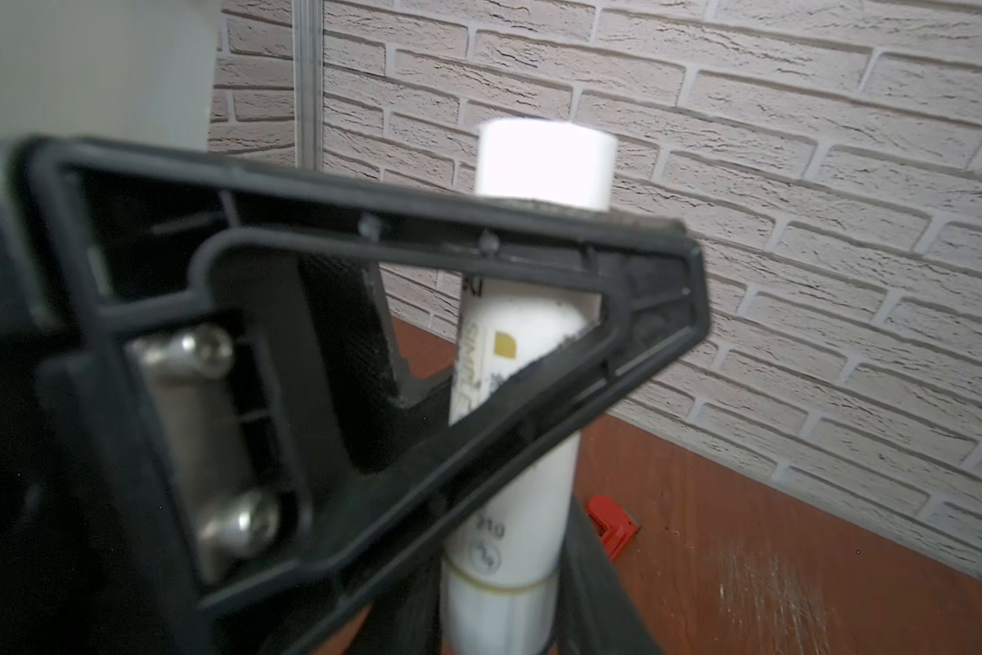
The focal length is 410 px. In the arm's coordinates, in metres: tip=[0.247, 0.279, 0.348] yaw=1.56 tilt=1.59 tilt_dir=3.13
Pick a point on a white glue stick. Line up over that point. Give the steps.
White glue stick: pixel (542, 174)
Going straight down, the gripper lands at: (493, 516)
Offset right in the picture: about -0.005 m (measured in the arm's xy plane; from this camera angle, the point appears right of the landing spot)
Offset up in the picture: about -0.001 m
Picture right, in the arm's axes = (cos(yaw), sin(yaw)) = (cos(1.56), sin(1.56)) = (0.011, 1.000)
Picture up, in the arm's axes = (-sin(yaw), cos(yaw)) = (-1.000, 0.011)
Move = offset right * picture right + offset up * picture up = -0.005 * (0.011, 1.000) + (-0.001) * (-1.000, 0.011) = (0.001, -0.005) m
Target = tip + move = (0.247, 0.279) + (0.001, -0.005) = (0.248, 0.274) m
Length of the move = sqrt(0.001^2 + (-0.005)^2) = 0.005 m
Lined up before the move (within 0.02 m)? 0.005 < 0.02, so yes
